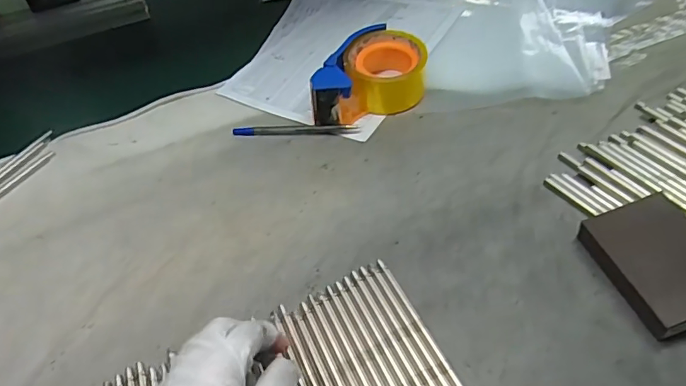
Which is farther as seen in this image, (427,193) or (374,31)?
(374,31)

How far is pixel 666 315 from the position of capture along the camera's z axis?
12.70 inches

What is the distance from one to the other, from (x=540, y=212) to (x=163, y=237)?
341mm

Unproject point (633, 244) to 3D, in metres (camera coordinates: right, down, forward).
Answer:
(0.213, 0.038, 0.351)

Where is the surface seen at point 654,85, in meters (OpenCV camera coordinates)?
(0.346, -0.119, 0.531)

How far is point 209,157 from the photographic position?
518 mm

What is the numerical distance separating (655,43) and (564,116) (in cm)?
19.7

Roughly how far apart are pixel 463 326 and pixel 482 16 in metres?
0.463

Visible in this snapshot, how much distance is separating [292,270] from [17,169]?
1.154ft

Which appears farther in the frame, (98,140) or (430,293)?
(98,140)

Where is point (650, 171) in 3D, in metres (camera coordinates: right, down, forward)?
(0.277, -0.020, 0.431)

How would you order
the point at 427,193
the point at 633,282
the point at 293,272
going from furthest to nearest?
the point at 427,193 → the point at 293,272 → the point at 633,282

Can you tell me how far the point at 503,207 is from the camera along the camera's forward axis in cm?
42.9

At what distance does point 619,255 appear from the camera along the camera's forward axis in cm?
35.1

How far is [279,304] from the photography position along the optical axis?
378 millimetres

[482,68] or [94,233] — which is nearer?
[94,233]

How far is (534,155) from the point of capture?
46.9 centimetres

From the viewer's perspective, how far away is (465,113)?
0.523 metres

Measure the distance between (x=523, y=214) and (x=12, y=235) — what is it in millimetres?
478

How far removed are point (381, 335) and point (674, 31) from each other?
1.824ft

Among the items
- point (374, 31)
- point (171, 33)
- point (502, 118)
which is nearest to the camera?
point (502, 118)

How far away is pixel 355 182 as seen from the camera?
0.468 meters

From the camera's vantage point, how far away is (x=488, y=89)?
54.1cm
